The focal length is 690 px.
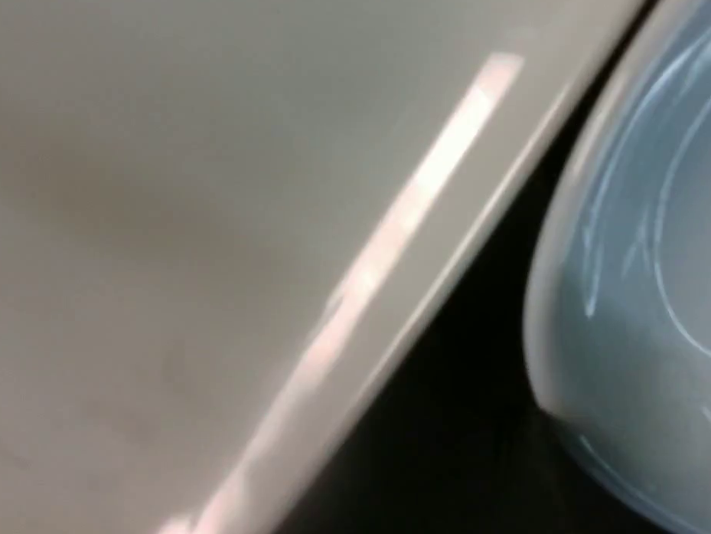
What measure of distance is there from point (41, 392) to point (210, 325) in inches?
1.24

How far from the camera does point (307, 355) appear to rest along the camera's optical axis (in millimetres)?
136

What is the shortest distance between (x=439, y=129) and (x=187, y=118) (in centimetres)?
4.3

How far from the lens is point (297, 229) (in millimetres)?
128

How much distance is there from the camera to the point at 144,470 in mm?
136

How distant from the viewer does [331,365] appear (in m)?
0.135

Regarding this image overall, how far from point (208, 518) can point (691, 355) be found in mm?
107

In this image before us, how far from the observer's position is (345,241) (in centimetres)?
13.0

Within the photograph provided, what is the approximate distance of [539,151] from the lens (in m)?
0.126

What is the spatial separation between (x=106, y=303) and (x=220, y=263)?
2.1cm

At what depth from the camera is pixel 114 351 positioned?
130 mm

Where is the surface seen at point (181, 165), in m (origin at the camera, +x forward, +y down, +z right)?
(0.122, -0.017, -0.029)

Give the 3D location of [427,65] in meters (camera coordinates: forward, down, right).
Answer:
(0.121, -0.035, 0.013)

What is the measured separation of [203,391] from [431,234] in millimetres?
52

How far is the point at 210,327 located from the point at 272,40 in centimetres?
5.2

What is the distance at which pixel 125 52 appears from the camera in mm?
115

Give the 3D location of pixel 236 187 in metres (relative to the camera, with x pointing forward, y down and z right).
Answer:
(0.124, -0.014, -0.021)

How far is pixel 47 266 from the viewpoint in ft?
0.407
